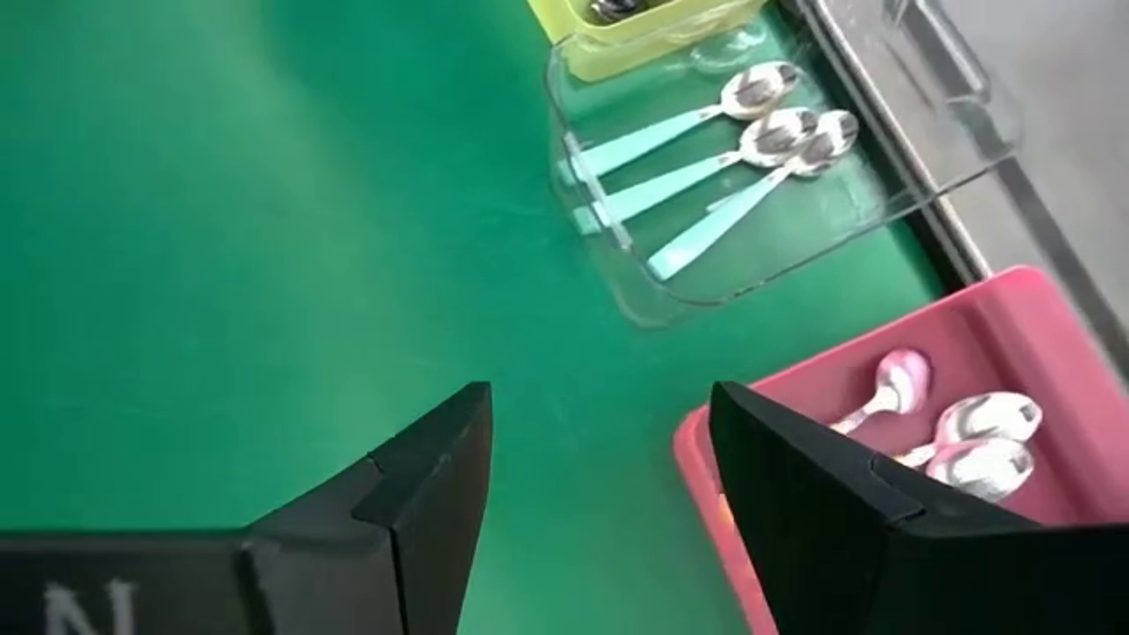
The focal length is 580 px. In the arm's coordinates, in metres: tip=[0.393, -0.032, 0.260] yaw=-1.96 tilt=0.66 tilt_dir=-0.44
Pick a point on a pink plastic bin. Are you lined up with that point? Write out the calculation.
Pink plastic bin: at (988, 344)
Going straight down, the gripper lands at: (560, 463)
Gap right in the image ≈ 0.304 m
Gap up in the image ≈ 0.084 m
Image right, in the arm's axes = (cos(yaw), sin(yaw)) = (cos(-1.96), sin(-1.96)) = (-0.379, -0.925)
Image up, in the arm's axes = (-sin(yaw), cos(yaw)) = (0.925, -0.379)
Move = gap right × image right + gap up × image up = 0.304 × (-0.379, -0.925) + 0.084 × (0.925, -0.379) = (-0.038, -0.313) m
New position = tip + move = (0.393, -0.032) + (-0.038, -0.313) = (0.355, -0.345) m
Distance to move = √((-0.038)² + (-0.313)²) = 0.315 m
Lined up (within 0.02 m)? 0.315 ≥ 0.02, so no
